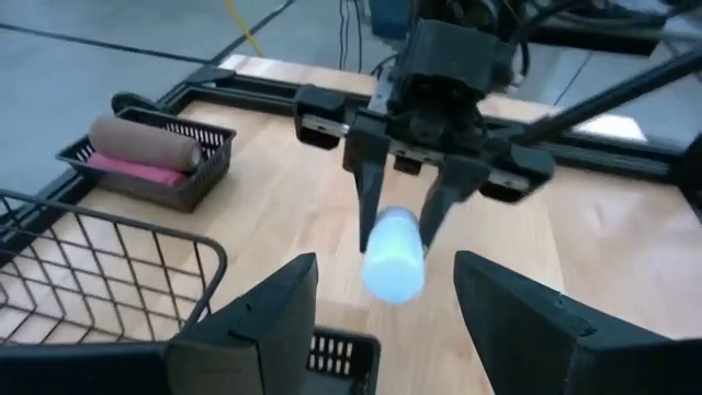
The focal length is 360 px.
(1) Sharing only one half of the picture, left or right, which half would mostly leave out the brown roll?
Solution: Right
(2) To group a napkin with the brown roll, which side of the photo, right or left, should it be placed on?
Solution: Left
